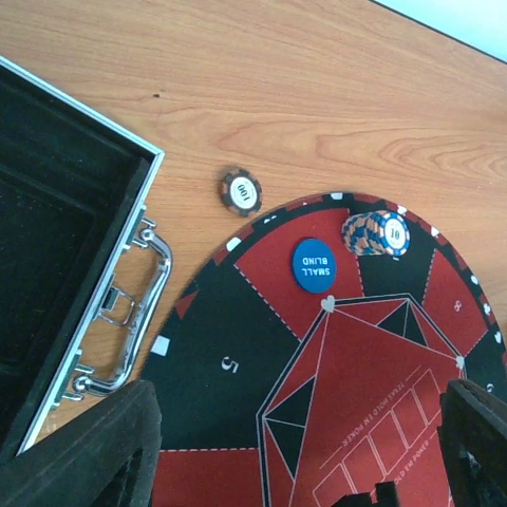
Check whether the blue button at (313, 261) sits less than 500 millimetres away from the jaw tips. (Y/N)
Y

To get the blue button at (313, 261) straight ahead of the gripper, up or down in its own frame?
down

